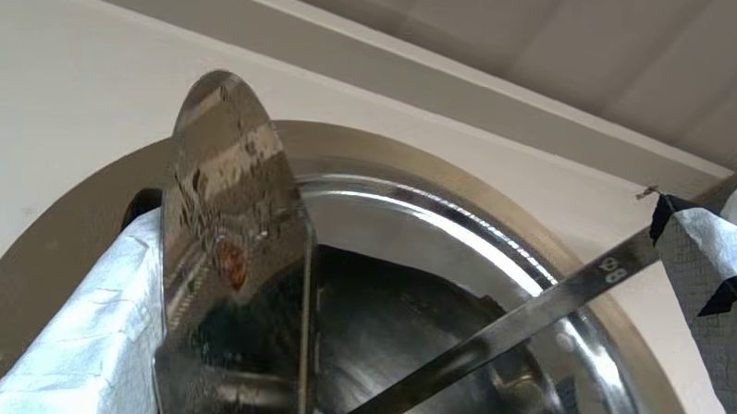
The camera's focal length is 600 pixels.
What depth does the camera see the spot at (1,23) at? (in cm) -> 23.8 centimeters
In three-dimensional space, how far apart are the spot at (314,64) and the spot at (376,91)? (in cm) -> 3.7 centimeters
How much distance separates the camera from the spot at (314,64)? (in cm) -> 31.1 centimeters
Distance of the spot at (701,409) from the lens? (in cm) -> 29.0 centimeters
